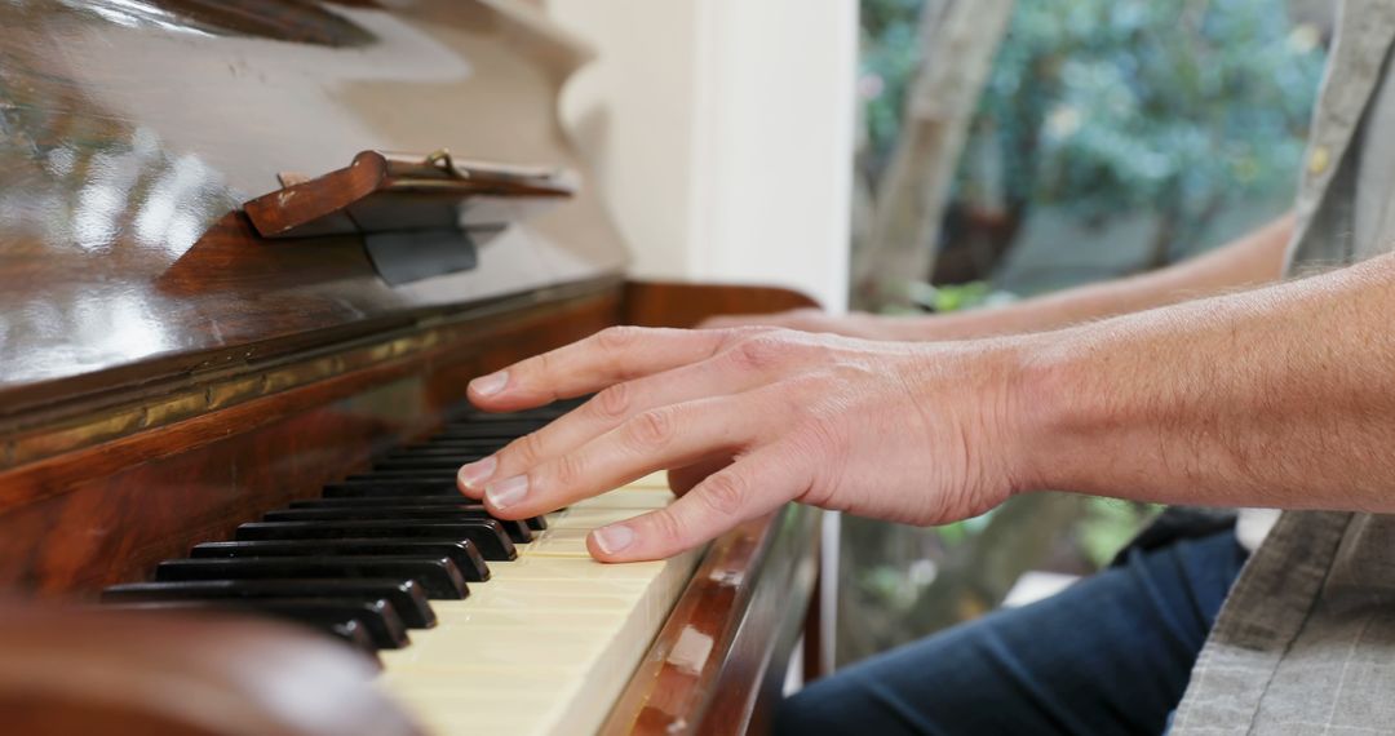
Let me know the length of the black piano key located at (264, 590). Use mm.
90 mm
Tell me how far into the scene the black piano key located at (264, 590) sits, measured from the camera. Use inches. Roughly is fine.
21 in
